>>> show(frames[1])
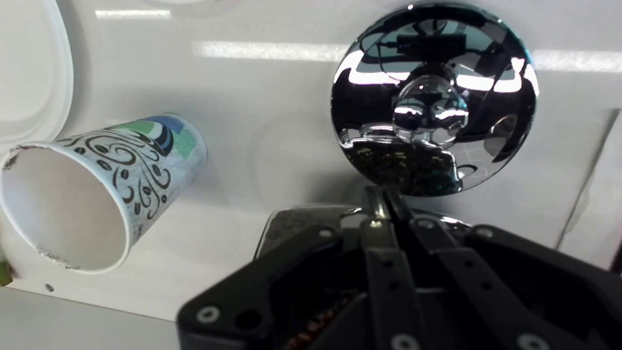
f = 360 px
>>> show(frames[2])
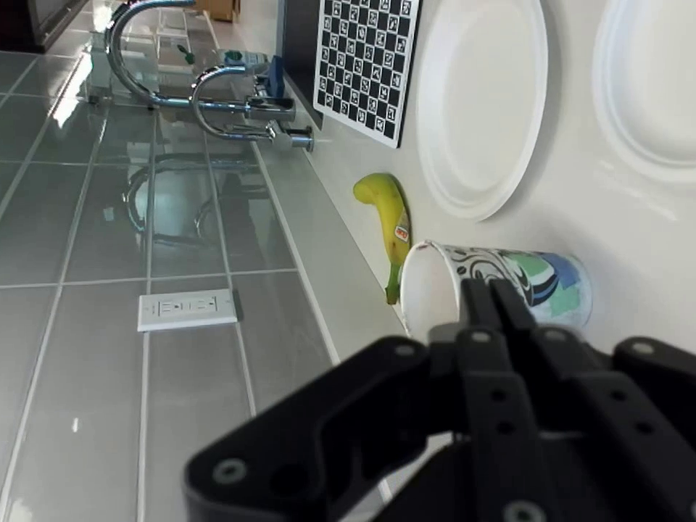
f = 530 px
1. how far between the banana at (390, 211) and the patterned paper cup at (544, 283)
31.7cm.
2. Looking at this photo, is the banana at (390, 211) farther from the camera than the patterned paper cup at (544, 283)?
Yep.
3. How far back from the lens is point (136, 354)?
60.6cm.
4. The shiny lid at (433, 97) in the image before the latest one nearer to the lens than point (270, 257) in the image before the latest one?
Nope.
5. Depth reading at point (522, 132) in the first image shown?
22.8cm.
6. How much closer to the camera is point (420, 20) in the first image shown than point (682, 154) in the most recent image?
6.5cm.
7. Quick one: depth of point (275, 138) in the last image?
106.7cm.
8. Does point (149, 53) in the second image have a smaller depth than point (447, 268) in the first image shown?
Nope.
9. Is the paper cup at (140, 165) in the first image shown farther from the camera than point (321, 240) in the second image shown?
Nope.
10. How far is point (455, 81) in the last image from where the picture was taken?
52.2cm.
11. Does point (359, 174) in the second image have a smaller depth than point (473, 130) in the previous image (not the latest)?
Nope.
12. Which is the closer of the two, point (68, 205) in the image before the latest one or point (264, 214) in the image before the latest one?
Point (68, 205) in the image before the latest one.
